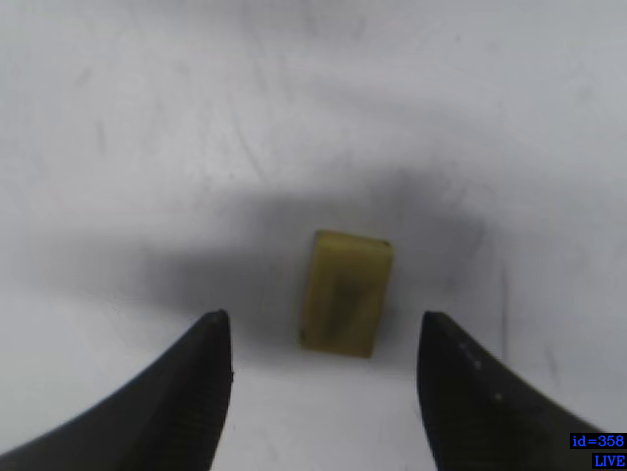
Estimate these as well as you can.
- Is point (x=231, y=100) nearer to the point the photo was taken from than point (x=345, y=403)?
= Yes
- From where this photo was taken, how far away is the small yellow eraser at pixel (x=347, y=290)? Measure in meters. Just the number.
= 0.129
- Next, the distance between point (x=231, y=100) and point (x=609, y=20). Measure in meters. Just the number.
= 0.099
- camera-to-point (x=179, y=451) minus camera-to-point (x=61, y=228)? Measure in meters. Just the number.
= -0.053
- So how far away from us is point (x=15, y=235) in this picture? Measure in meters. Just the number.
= 0.135
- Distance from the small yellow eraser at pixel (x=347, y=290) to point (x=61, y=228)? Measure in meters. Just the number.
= 0.081
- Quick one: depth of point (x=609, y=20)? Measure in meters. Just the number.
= 0.123
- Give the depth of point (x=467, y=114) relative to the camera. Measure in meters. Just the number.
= 0.128
